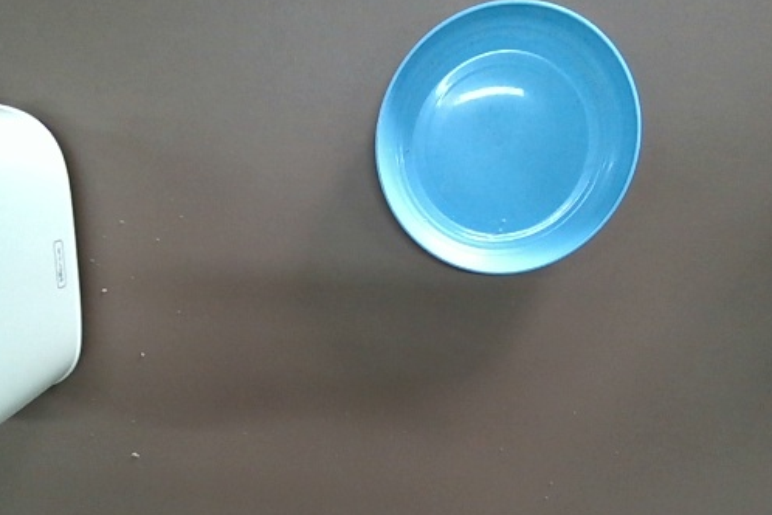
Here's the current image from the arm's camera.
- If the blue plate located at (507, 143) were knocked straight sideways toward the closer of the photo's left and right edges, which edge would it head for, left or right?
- Right.
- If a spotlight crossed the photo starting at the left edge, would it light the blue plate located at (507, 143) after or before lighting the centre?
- After.
